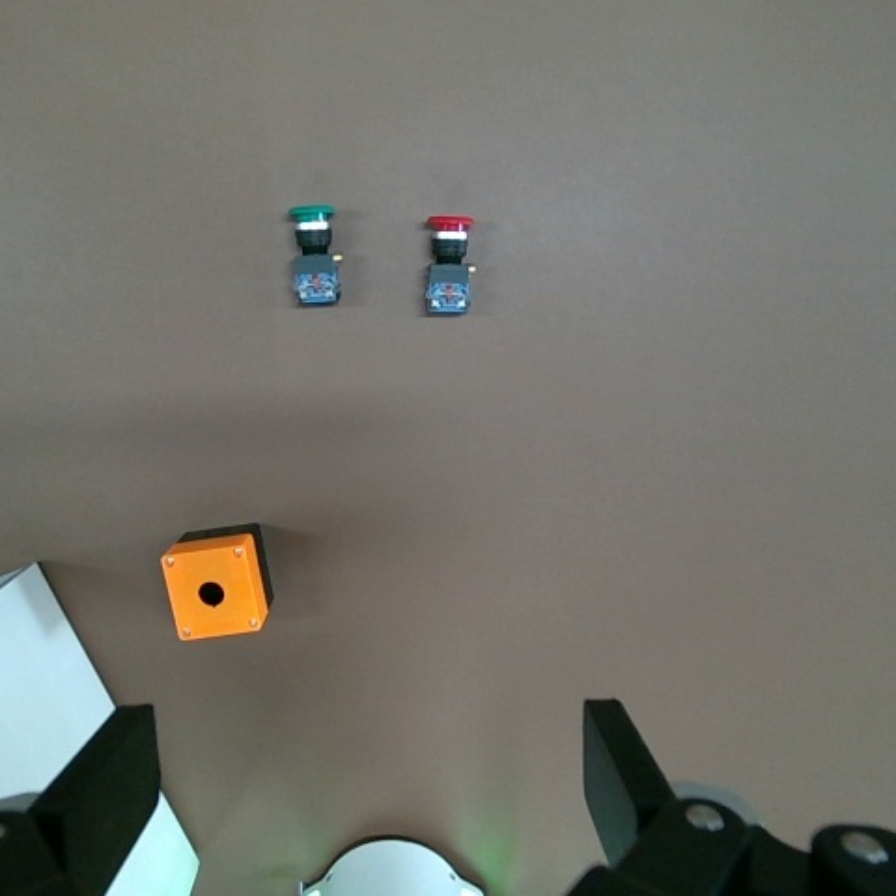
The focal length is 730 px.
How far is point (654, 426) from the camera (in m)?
0.645
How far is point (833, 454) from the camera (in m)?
0.651
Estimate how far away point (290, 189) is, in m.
0.600
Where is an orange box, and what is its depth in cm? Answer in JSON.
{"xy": [217, 574], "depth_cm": 60.9}
